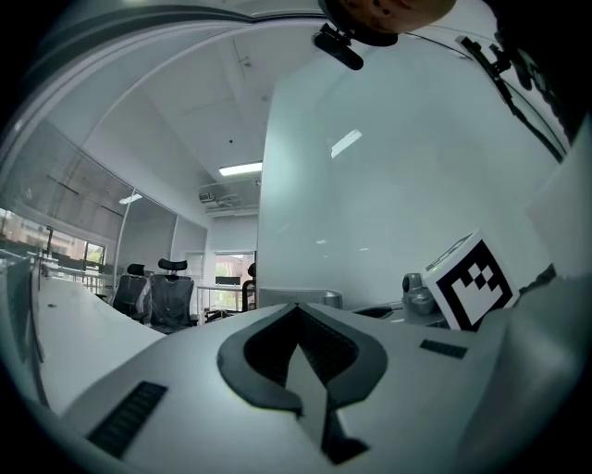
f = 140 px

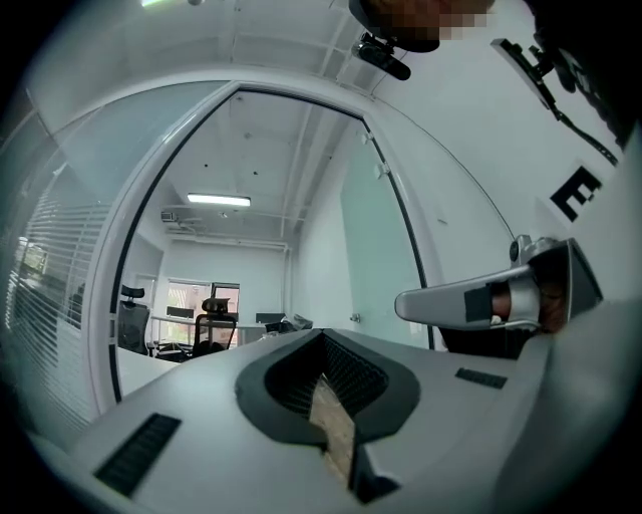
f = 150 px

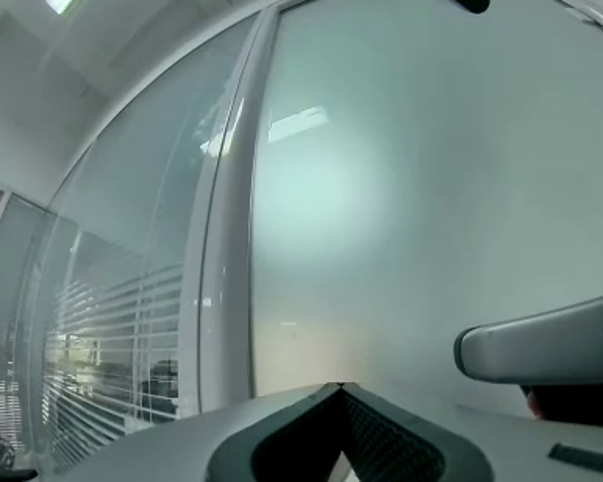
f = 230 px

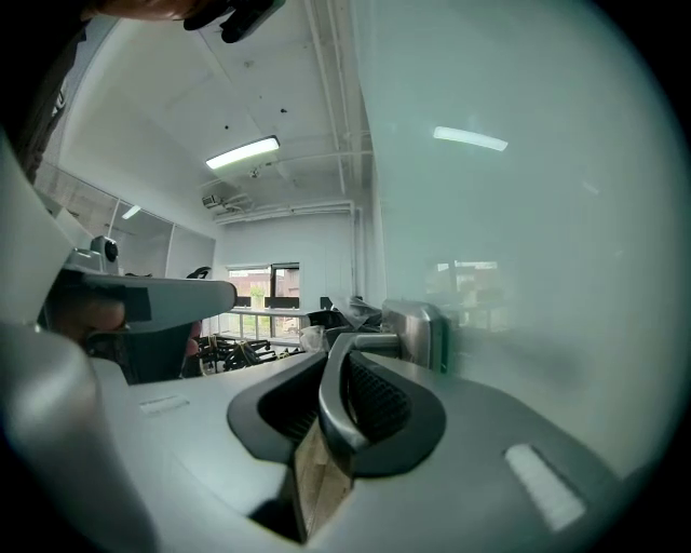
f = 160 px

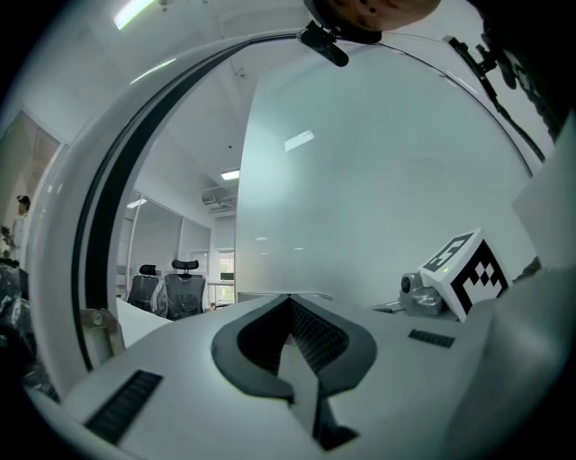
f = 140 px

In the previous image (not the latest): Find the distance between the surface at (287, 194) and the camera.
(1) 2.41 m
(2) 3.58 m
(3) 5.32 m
2
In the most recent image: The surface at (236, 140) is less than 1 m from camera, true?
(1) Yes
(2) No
2
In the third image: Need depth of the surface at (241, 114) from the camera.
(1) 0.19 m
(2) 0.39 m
2
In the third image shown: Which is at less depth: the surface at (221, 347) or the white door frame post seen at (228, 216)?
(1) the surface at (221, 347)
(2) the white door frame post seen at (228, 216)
1
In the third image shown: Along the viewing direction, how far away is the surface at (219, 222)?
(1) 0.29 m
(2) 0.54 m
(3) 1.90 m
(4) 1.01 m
1
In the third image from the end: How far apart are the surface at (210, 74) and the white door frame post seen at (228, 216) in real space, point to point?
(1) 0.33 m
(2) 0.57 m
2
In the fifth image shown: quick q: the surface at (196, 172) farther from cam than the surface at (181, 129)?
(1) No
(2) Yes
2
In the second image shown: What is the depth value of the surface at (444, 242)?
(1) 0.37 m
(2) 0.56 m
2
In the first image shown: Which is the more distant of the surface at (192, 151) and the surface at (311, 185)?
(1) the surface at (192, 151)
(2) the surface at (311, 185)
1
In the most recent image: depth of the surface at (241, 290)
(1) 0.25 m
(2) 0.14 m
1
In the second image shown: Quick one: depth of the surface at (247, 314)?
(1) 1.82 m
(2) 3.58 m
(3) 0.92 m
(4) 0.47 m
2
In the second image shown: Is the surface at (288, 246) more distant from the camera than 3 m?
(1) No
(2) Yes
2
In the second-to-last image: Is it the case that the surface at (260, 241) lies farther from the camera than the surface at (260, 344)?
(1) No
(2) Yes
2
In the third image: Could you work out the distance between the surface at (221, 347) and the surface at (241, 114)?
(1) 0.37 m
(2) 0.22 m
1
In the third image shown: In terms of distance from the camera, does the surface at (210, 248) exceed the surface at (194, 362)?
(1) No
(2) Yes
2
